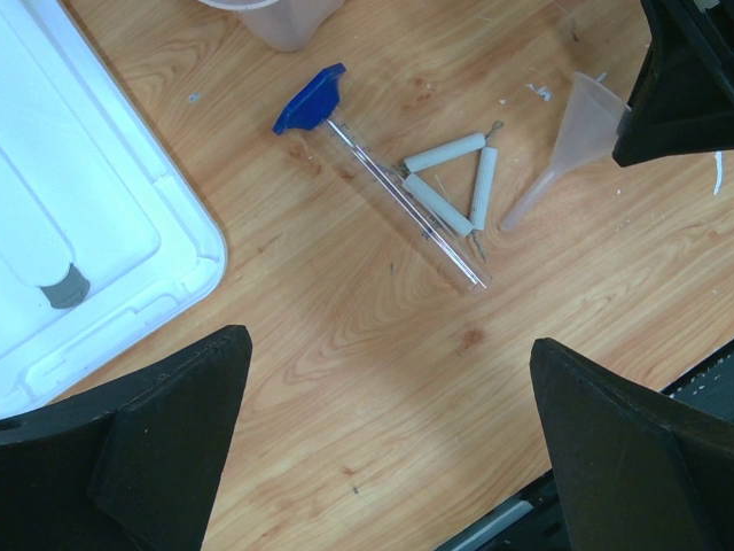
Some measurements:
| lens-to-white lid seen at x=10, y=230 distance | 33.4 centimeters. |
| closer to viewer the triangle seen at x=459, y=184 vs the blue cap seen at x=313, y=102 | The blue cap. |
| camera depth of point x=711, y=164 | 33.4 centimeters. |
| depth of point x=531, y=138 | 33.2 centimeters. |
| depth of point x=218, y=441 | 12.7 centimeters. |
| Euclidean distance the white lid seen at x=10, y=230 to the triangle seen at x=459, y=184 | 29.8 centimeters. |
